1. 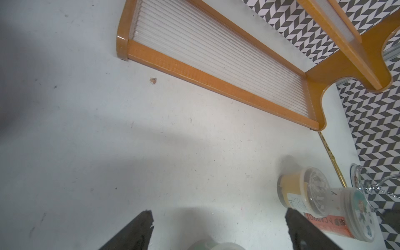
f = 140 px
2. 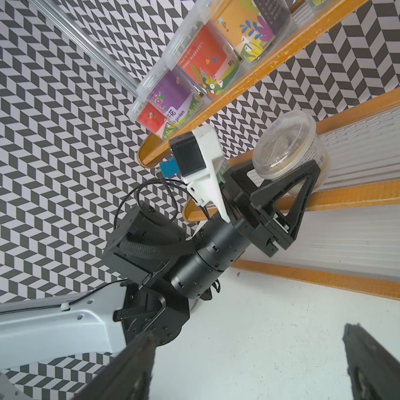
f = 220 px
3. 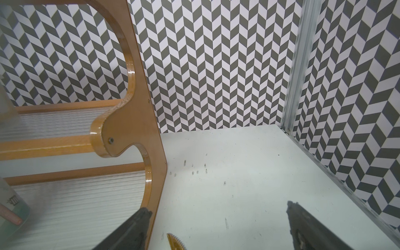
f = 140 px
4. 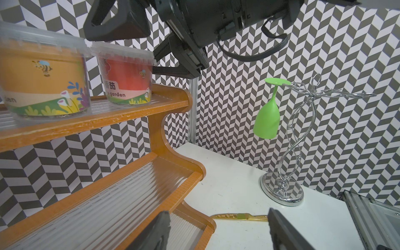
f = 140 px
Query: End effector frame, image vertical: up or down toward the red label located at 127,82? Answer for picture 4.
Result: I'd say up.
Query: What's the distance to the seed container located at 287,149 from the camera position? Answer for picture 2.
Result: I'd say 23.7cm.
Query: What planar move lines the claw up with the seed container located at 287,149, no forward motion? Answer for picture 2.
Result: Approximately 5.1cm right and 3.4cm up.
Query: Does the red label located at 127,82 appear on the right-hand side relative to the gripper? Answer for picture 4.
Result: no
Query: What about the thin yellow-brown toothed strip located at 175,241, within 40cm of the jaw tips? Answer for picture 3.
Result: yes
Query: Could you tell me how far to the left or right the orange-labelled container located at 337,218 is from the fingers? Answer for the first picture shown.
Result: Something like 22.9cm right.
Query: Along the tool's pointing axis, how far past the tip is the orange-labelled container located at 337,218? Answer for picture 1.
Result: 9.4cm along the approach axis.
